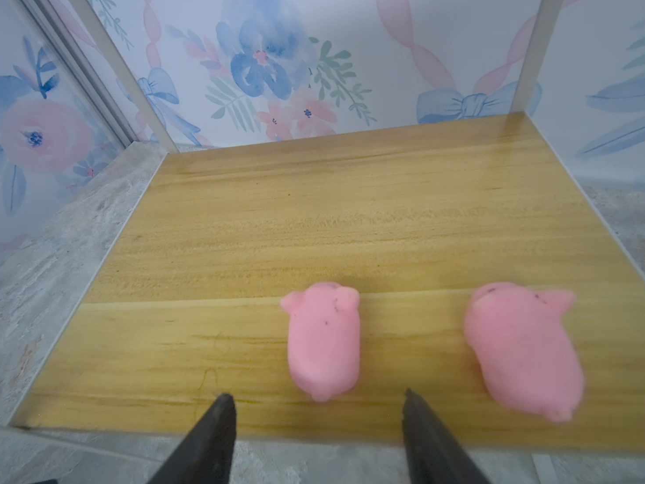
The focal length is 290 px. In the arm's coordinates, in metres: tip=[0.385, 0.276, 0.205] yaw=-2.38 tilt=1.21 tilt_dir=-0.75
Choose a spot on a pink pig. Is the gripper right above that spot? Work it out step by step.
Pink pig: at (324, 327)
Where the gripper would land: (326, 431)
Error right in the picture ≈ 0.003 m
Error up in the picture ≈ 0.028 m
Picture right, in the arm's axes = (cos(yaw), sin(yaw)) = (cos(-2.38), sin(-2.38)) = (-0.724, -0.690)
Picture up, in the arm's axes = (-sin(yaw), cos(yaw)) = (0.690, -0.724)
Move = error right × picture right + error up × picture up = 0.003 × (-0.724, -0.690) + 0.028 × (0.690, -0.724) = (0.017, -0.022) m
Target = tip + move = (0.385, 0.276) + (0.017, -0.022) = (0.402, 0.254) m
Distance to move = √(0.017² + (-0.022)²) = 0.028 m
Lined up (within 0.02 m)? 0.028 ≥ 0.02, so no
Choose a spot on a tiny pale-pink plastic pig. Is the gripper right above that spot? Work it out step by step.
Tiny pale-pink plastic pig: at (515, 334)
Where the gripper would land: (326, 431)
Error right in the picture ≈ 0.069 m
Error up in the picture ≈ 0.019 m
Picture right, in the arm's axes = (cos(yaw), sin(yaw)) = (cos(-2.38), sin(-2.38)) = (-0.724, -0.690)
Picture up, in the arm's axes = (-sin(yaw), cos(yaw)) = (0.690, -0.724)
Move = error right × picture right + error up × picture up = 0.069 × (-0.724, -0.690) + 0.019 × (0.690, -0.724) = (-0.037, -0.061) m
Target = tip + move = (0.385, 0.276) + (-0.037, -0.061) = (0.348, 0.215) m
Distance to move = √((-0.037)² + (-0.061)²) = 0.071 m
Lined up (within 0.02 m)? 0.071 ≥ 0.02, so no
